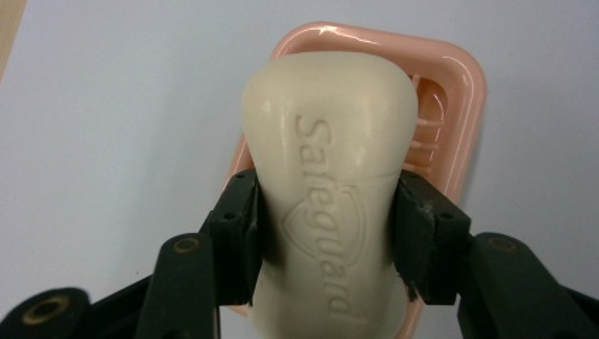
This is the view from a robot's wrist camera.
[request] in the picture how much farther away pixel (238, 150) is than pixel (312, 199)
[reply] around 5.1 centimeters
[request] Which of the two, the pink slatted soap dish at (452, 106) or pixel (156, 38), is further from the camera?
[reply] pixel (156, 38)
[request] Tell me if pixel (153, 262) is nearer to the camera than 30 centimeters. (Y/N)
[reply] Y
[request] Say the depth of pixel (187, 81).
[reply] around 18.7 centimeters
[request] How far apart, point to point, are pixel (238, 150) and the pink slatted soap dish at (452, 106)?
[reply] around 8.8 centimeters
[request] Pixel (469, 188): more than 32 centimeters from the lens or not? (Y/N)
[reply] N
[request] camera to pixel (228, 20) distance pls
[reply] around 18.5 centimeters
